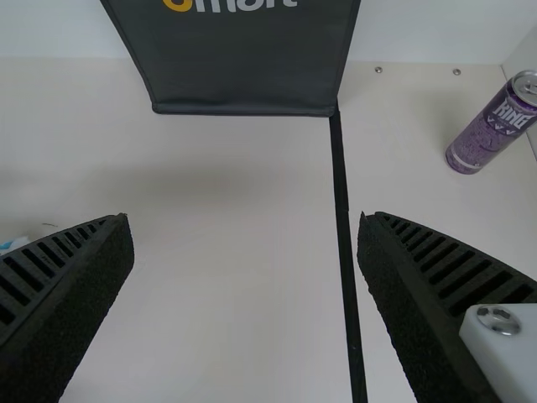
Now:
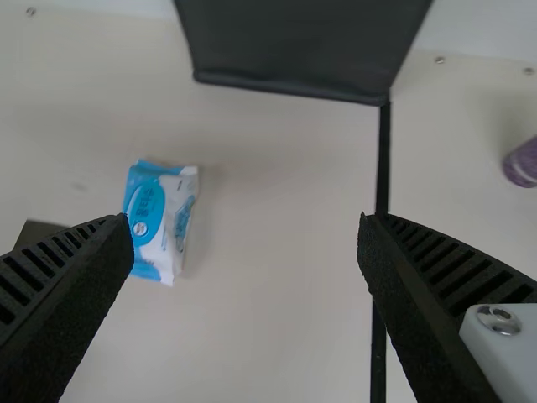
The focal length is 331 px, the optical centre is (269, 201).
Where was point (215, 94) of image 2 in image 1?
[174, 122]
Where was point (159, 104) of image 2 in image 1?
[121, 137]
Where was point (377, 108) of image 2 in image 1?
[326, 119]
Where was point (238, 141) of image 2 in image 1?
[201, 163]
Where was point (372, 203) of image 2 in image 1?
[332, 205]
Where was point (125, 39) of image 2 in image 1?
[83, 80]
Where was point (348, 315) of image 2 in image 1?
[322, 312]
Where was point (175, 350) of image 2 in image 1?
[159, 370]
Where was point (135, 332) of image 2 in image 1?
[118, 359]
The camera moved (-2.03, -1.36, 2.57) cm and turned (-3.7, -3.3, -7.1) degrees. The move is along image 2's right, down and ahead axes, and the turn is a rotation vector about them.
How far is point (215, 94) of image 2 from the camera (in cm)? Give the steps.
In image 1: (174, 122)
Lens distortion: small
Without the rotation = (174, 122) rotated by (3.7, 3.3, 7.1) degrees = (205, 90)
Parallax in x = 205 - 215 = -10 px
Pixels from centre = 205 - 269 = -64 px
Depth = (focal length * move right - pixels from centre * move ahead) / parallax = (331 * (-2.03) - (-64) * 2.57) / (-10) = (-671.93 - (-164.48)) / (-10) = -507.45 / (-10) = 50.7 cm
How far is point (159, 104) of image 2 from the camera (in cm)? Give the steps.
In image 1: (121, 137)
Lens distortion: small
Without the rotation = (121, 137) rotated by (3.7, 3.3, 7.1) degrees = (151, 100)
Parallax in x = 151 - 159 = -8 px, too small to triangulate
Depth ≈ 49.6 cm
